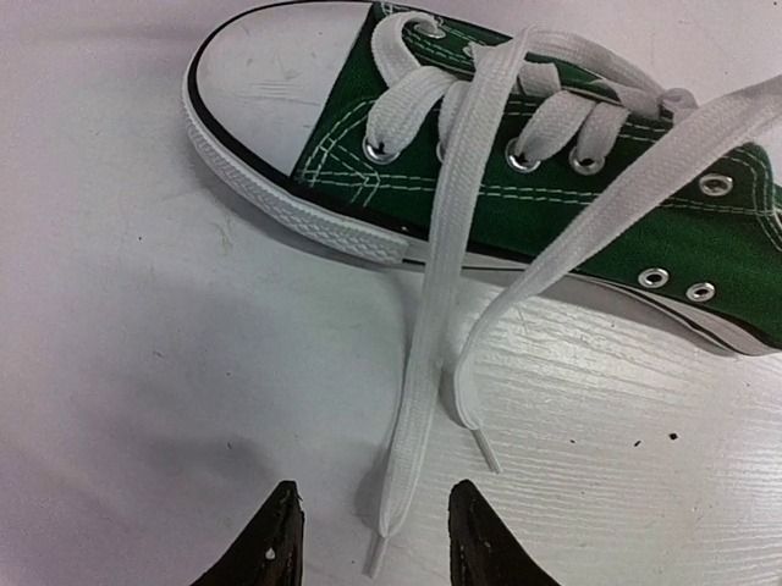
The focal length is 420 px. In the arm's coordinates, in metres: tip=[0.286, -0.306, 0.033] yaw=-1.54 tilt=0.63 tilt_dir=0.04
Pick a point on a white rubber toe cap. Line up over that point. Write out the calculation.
White rubber toe cap: pixel (266, 72)
Going straight down, the gripper lands at: (383, 463)
Gap right in the picture ≈ -0.032 m
Gap up in the picture ≈ 0.110 m
Picture right, in the arm's axes = (cos(yaw), sin(yaw)) = (cos(-1.54), sin(-1.54)) = (0.031, -1.000)
Picture up, in the arm's axes = (-sin(yaw), cos(yaw)) = (1.000, 0.031)
Move = gap right * picture right + gap up * picture up = -0.032 * (0.031, -1.000) + 0.110 * (1.000, 0.031) = (0.109, 0.035) m
Target = tip + move = (0.286, -0.306) + (0.109, 0.035) = (0.395, -0.271) m
Length of the move = sqrt(0.109^2 + 0.035^2) = 0.114 m
Lined up before the move (within 0.02 m)? 0.114 >= 0.02, so no
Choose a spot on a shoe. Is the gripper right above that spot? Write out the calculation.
Shoe: pixel (403, 134)
Going straight down, the gripper lands at: (383, 463)
Gap right in the picture ≈ 0.006 m
Gap up in the picture ≈ 0.085 m
Picture right, in the arm's axes = (cos(yaw), sin(yaw)) = (cos(-1.54), sin(-1.54)) = (0.031, -1.000)
Picture up, in the arm's axes = (-sin(yaw), cos(yaw)) = (1.000, 0.031)
Move = gap right * picture right + gap up * picture up = 0.006 * (0.031, -1.000) + 0.085 * (1.000, 0.031) = (0.085, -0.003) m
Target = tip + move = (0.286, -0.306) + (0.085, -0.003) = (0.371, -0.309) m
Length of the move = sqrt(0.085^2 + (-0.003)^2) = 0.085 m
Lined up (within 0.02 m)? 0.085 >= 0.02, so no
